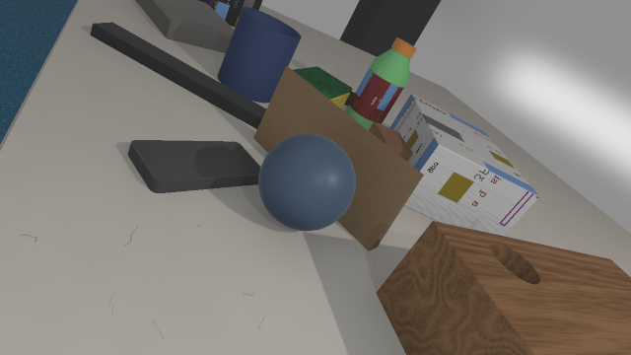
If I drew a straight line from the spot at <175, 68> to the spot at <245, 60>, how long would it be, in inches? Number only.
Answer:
3
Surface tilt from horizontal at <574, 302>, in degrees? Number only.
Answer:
0
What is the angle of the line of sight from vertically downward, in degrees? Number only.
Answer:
64
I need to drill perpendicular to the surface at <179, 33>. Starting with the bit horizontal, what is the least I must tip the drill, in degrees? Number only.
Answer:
0
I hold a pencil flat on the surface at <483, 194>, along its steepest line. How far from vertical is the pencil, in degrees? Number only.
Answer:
0
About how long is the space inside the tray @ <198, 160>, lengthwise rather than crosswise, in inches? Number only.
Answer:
3
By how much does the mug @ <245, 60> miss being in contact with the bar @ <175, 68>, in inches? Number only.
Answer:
1
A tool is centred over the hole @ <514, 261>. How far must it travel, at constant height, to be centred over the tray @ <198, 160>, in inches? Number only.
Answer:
8
